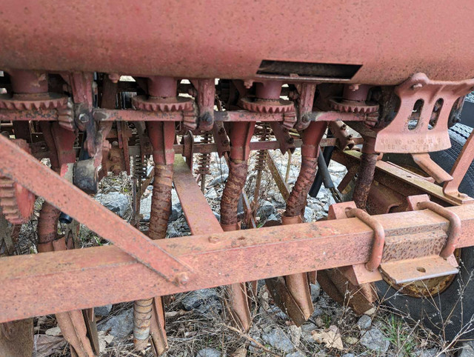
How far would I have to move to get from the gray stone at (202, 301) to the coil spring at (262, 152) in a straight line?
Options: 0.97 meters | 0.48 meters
0.48 meters

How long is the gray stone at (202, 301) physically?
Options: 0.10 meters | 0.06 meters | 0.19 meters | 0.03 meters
0.10 meters

